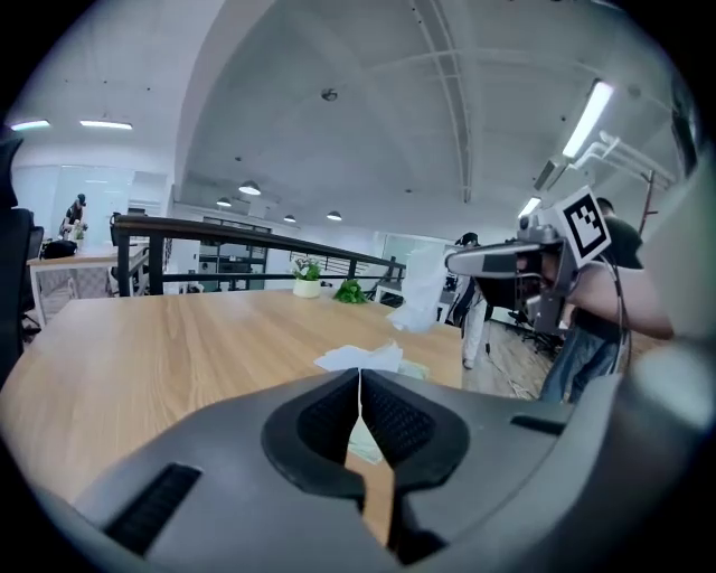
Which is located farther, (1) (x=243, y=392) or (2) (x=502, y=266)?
(1) (x=243, y=392)

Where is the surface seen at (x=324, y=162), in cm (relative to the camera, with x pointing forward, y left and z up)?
(374.9, 80.8, 316.4)

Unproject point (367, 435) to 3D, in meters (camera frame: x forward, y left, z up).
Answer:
(0.146, -0.012, -0.162)

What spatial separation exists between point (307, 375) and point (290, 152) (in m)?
4.818

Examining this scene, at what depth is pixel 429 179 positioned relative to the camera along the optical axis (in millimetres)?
3813

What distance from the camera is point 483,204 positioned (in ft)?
13.228

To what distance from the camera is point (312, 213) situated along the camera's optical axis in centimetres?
618.6

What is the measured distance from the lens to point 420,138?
2.490 meters

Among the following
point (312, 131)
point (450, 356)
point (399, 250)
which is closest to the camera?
point (450, 356)

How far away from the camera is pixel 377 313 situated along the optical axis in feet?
2.332

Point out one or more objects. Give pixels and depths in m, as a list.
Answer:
- pack (410, 368): 0.234 m

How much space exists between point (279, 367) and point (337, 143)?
4250mm

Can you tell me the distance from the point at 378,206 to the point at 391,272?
2.248 m

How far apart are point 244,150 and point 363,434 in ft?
17.448

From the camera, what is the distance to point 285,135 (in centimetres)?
274.1

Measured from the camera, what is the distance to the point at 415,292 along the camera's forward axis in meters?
0.201

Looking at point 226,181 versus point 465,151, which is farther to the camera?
point 226,181

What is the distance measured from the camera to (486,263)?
0.494ft
